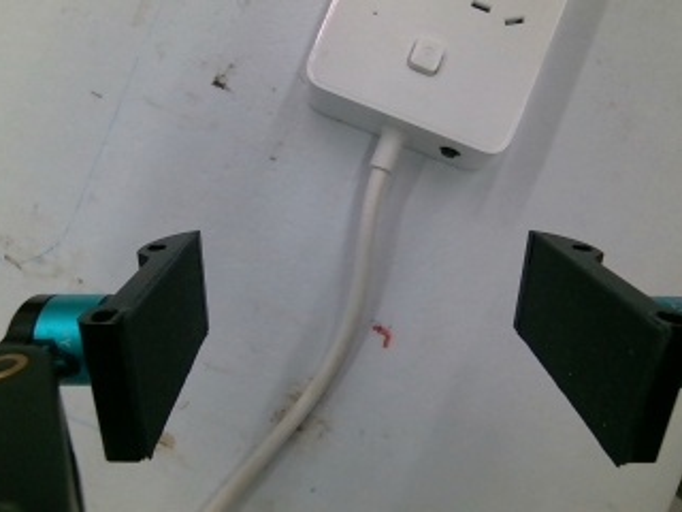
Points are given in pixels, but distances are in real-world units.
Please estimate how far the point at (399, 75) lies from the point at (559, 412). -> 160 mm.
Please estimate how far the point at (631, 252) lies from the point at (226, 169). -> 185 mm.
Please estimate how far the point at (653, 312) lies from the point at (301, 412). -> 155 mm.
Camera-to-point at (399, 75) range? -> 181 mm.
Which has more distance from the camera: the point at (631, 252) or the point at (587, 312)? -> The point at (631, 252).
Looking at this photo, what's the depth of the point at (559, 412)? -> 207 mm.
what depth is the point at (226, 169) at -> 209 mm.
